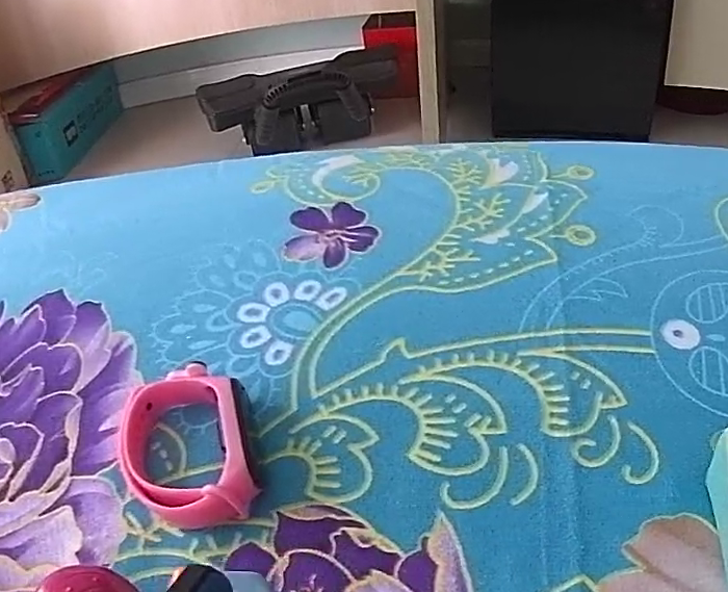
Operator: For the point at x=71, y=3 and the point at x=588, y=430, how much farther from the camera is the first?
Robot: 3.6 ft
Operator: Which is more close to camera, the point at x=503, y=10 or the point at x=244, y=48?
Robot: the point at x=503, y=10
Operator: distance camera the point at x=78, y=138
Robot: 4.8 ft
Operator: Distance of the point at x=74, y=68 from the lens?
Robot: 4.6 ft
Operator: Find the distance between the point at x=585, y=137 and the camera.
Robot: 3.9 ft
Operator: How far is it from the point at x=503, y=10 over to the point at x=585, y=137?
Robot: 1.0 ft
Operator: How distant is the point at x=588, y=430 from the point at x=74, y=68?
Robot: 5.2 ft
